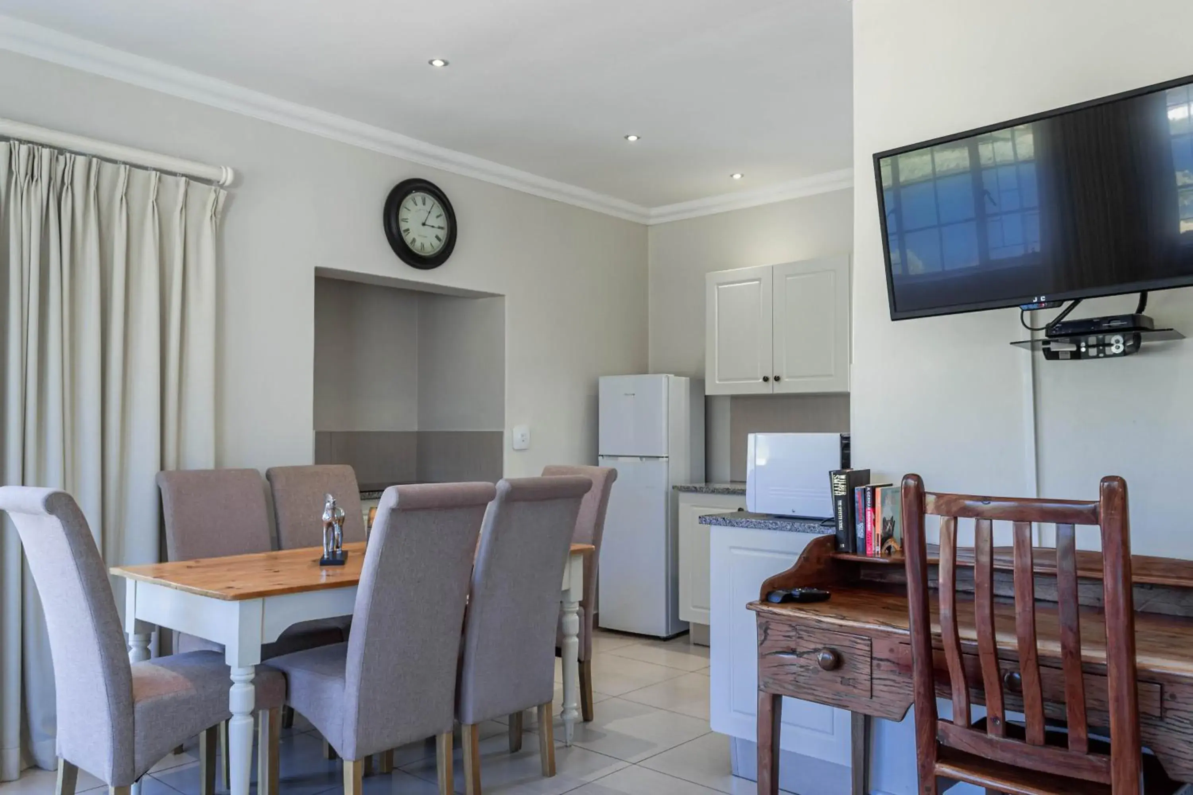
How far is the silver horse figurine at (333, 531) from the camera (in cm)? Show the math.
Edges: (332, 495), (329, 560)
Physical size ≈ 21.5 cm
Size in pixels = sqrt((332 - 329)^2 + (560 - 495)^2) = 65 px
Focal length ≈ 910 px
Depth = focal length * physical size / size in pixels = 910 * 21.5 / 65 = 301.0 cm
